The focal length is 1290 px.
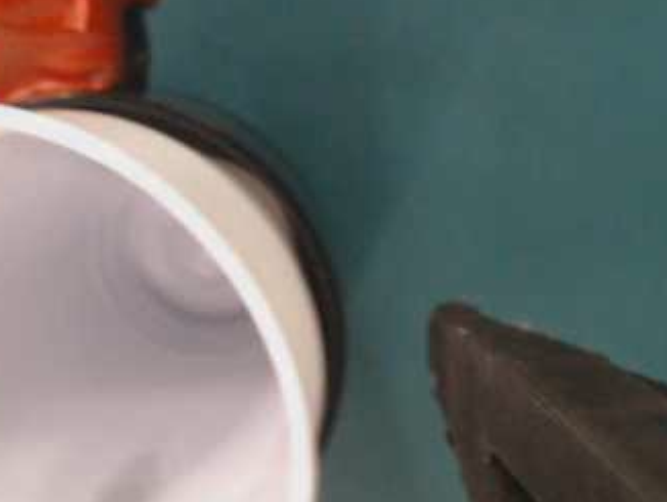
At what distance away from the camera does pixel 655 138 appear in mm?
239

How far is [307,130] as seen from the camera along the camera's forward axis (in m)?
0.238

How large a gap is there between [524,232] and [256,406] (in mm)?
66

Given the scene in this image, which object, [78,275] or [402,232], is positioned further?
[402,232]

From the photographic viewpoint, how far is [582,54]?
237 millimetres

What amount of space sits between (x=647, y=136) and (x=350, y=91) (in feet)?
0.180

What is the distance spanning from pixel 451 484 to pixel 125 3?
0.382 ft

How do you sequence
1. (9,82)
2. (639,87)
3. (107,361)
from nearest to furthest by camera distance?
(9,82) < (107,361) < (639,87)

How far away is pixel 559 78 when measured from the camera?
0.238 meters

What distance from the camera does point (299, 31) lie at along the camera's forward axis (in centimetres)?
23.6

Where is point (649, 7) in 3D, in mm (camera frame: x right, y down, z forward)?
(57, -44, 236)

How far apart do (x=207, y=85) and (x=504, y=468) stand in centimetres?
14.1

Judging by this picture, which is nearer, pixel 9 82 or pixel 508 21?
pixel 9 82

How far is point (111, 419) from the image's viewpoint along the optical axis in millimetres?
206

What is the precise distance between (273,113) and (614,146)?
6.3 centimetres

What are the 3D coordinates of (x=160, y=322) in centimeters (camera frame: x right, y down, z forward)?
(-3.1, 1.3, 22.7)

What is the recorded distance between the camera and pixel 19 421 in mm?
200

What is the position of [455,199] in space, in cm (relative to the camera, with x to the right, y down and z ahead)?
(2.2, -0.9, 24.0)

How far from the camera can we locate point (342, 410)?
246mm

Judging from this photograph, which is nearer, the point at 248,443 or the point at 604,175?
the point at 248,443

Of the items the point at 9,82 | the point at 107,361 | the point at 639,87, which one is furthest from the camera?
the point at 639,87

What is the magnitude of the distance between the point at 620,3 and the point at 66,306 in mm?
112

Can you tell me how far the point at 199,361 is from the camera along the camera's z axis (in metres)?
0.221
